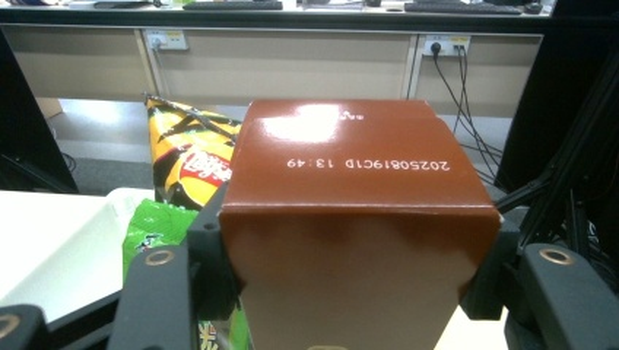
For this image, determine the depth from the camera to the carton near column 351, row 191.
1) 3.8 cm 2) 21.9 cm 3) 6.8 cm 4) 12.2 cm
3) 6.8 cm
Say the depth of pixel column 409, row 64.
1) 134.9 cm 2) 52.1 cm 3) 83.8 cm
1) 134.9 cm
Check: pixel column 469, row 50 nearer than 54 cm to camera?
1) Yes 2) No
2) No
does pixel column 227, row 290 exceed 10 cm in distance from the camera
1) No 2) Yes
1) No
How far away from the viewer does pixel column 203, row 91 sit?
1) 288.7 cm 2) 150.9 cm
2) 150.9 cm
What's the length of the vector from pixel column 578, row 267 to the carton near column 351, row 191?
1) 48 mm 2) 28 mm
1) 48 mm
